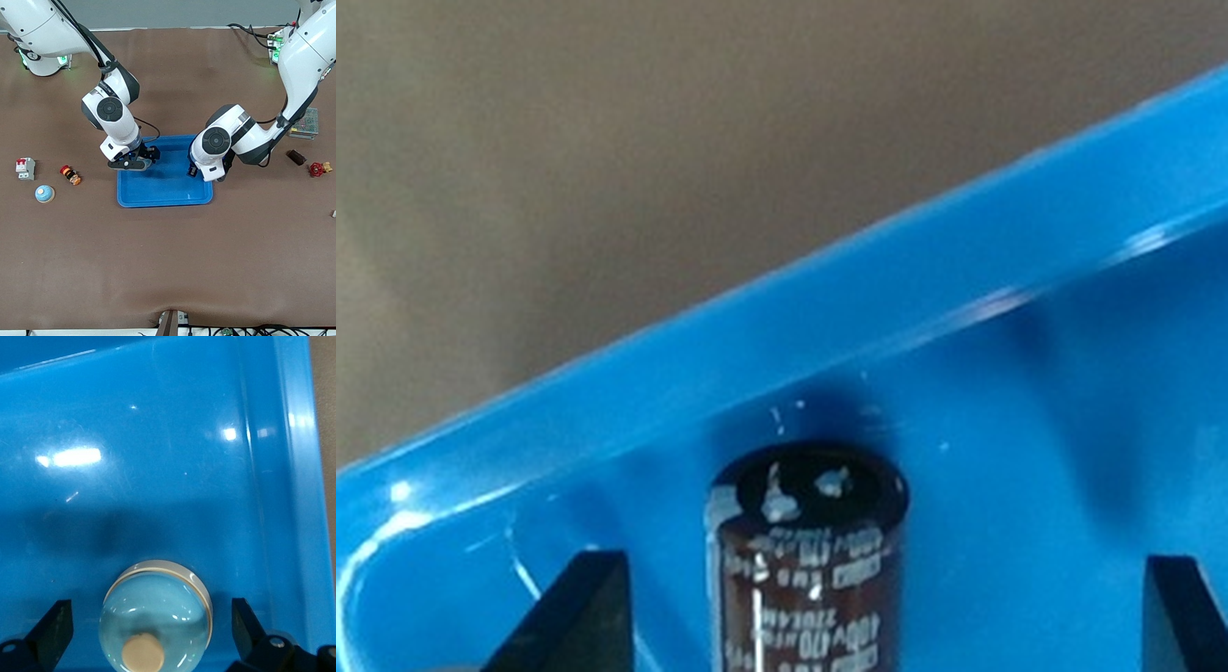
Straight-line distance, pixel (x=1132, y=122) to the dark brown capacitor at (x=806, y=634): 87 millimetres.
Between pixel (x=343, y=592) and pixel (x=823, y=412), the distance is 79 millimetres.
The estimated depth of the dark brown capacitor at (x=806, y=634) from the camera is 157 millimetres.
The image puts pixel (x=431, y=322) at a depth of 199 millimetres.
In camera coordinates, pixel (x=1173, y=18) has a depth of 135 millimetres.
